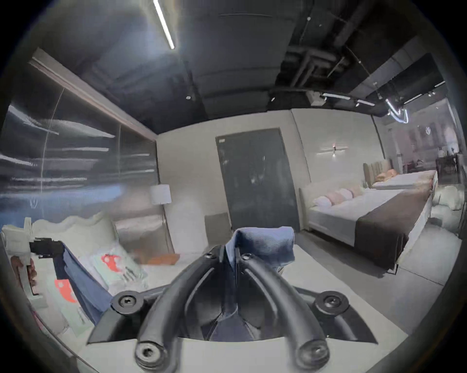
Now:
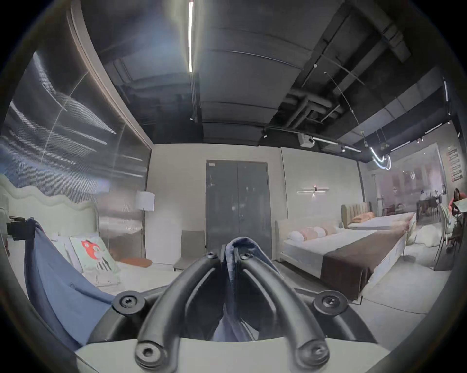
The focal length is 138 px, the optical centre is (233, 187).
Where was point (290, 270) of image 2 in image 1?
[321, 239]
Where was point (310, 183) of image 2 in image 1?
[329, 143]
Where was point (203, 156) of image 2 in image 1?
[211, 133]
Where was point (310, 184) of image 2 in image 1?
[328, 144]
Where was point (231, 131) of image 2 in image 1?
[234, 102]
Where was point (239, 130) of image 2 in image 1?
[243, 98]
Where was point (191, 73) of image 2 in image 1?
[175, 52]
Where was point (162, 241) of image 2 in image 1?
[187, 229]
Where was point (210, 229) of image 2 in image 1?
[233, 208]
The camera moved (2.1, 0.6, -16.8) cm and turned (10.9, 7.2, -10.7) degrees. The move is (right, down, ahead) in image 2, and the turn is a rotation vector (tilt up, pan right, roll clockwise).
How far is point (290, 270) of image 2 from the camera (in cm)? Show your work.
Same point in image 1: (321, 239)
Lens distortion: too large to triangulate
Estimated depth ≈ 213.3 cm
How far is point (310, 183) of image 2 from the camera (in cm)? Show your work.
Same point in image 1: (329, 143)
Lens distortion: too large to triangulate
Estimated depth ≈ 333.0 cm
